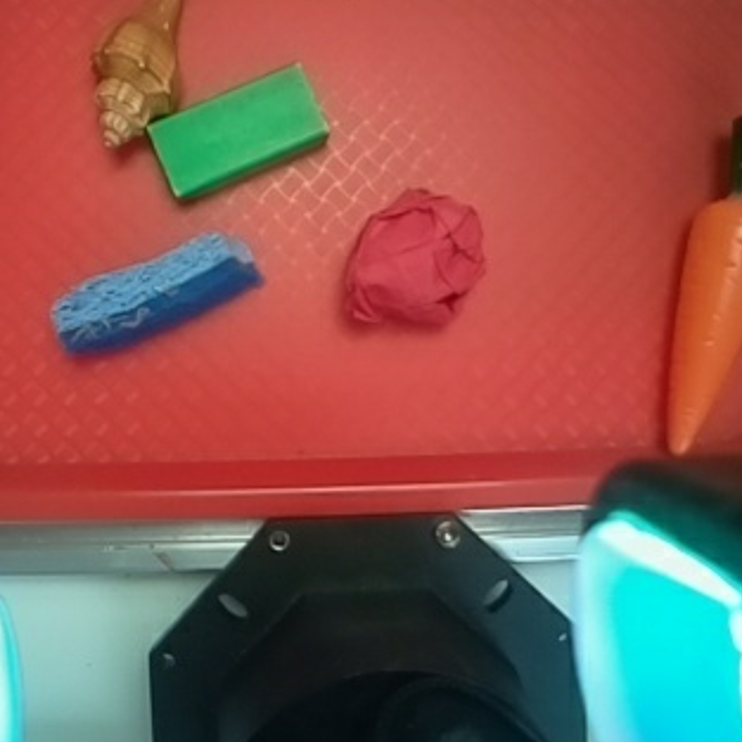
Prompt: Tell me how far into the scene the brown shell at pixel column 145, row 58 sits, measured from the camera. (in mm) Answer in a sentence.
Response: From where the picture was taken, the brown shell at pixel column 145, row 58 is about 273 millimetres away.

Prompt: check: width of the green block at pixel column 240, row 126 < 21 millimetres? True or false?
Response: false

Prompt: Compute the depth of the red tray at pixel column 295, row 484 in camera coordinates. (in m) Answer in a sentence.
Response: The red tray at pixel column 295, row 484 sits 0.276 metres from the camera.

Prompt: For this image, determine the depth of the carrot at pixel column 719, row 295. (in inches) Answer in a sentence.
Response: The carrot at pixel column 719, row 295 appears at a camera distance of 10.8 inches.

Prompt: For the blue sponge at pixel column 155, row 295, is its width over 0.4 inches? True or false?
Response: true

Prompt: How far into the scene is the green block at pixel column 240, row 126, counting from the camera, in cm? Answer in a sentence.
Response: The camera sees the green block at pixel column 240, row 126 at a depth of 28.5 centimetres.

